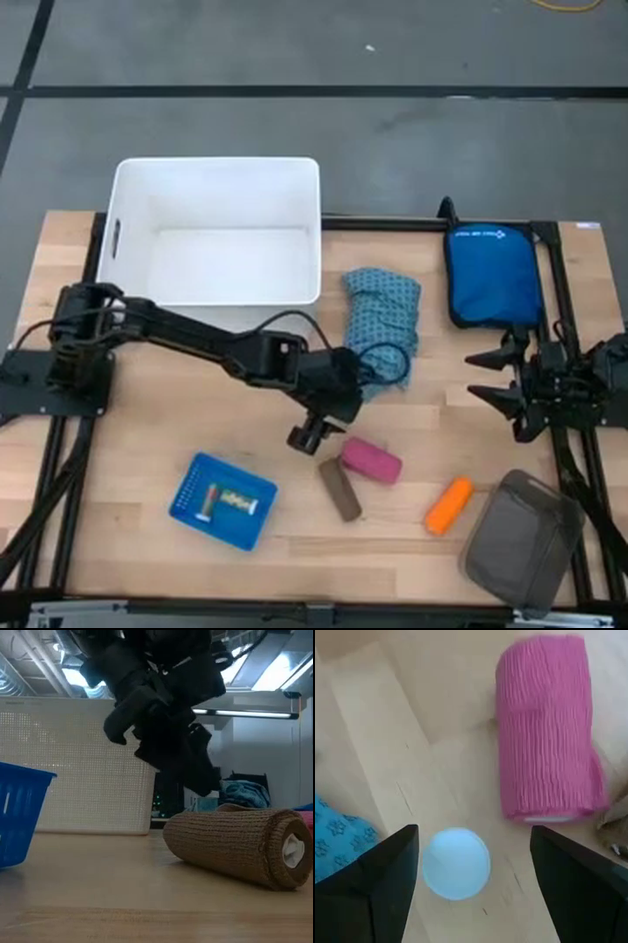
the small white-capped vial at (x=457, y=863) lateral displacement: left: 0.006 m
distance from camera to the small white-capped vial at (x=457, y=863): 0.107 m
